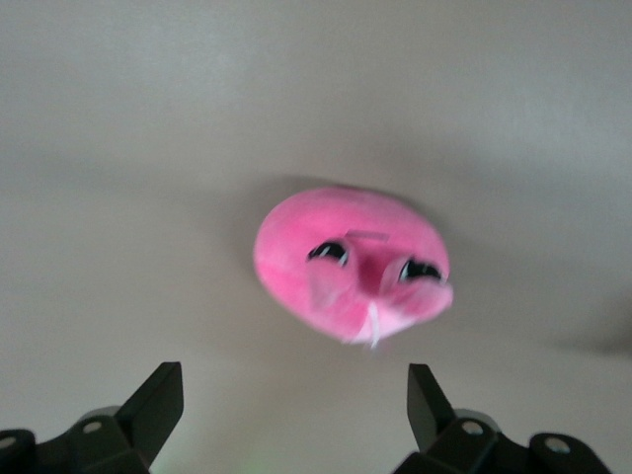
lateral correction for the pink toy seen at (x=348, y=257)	Right.
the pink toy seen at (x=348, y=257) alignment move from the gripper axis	Right 3.1 cm and up 4.0 cm.
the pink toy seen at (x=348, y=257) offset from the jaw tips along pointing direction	12.0 cm.
